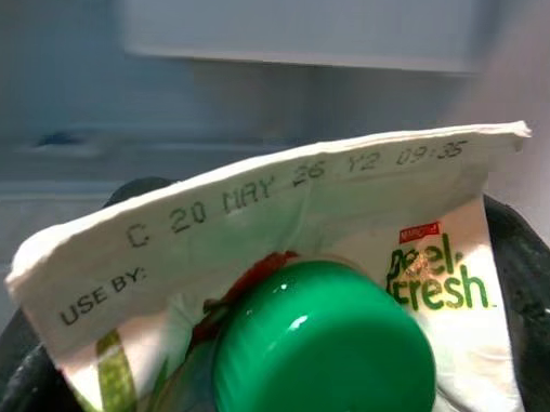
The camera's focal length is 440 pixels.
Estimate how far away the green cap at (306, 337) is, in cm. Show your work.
Physical span ≈ 2.9 cm
Edge pixels: (219, 337), (426, 337)
Span in the image = 426 − 219 = 207 px
Depth = focal length × physical span ÷ span in the image = 440 × 2.9 ÷ 207 = 6.2 cm
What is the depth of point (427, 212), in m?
0.07
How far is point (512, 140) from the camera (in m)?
0.07
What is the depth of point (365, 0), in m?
0.18
